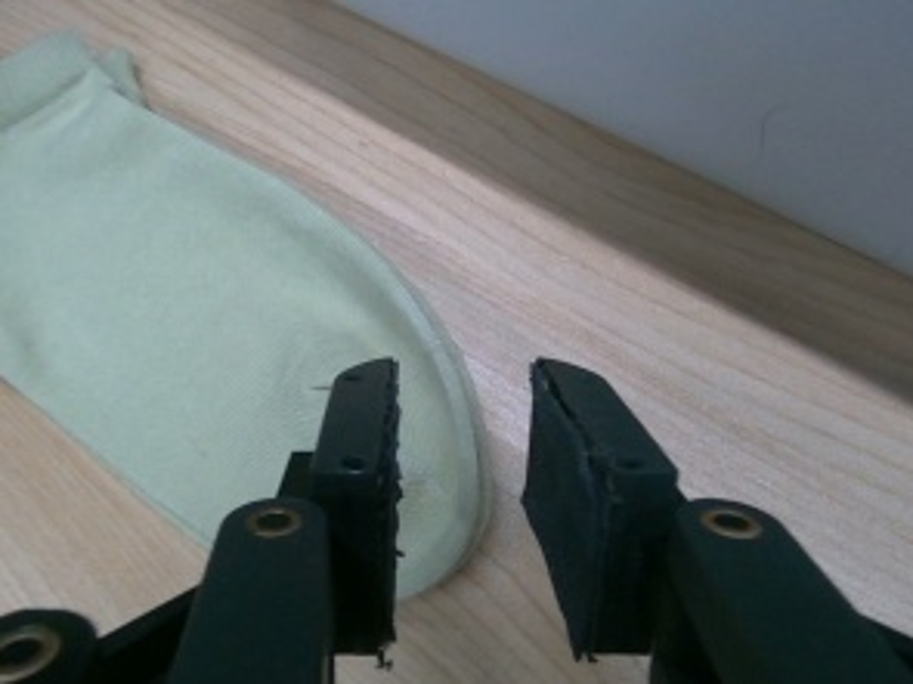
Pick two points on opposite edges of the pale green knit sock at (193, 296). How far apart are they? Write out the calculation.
Actual size ≈ 7.9 cm
Edge pixels: (98, 453), (267, 175)
Apparent size = √((267 - 98)² + (453 - 175)²) = 325 px
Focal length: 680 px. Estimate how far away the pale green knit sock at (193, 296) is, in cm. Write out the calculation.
Distance from the camera = focal length · actual size / apparent size = 680 · 7.9 / 325 = 16.5 cm
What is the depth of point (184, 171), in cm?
17.5
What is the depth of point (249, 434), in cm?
14.3
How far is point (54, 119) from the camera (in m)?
0.19
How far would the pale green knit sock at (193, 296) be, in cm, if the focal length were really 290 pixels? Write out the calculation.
Distance from the camera = focal length · actual size / apparent size = 290 · 7.9 / 325 = 7.0 cm
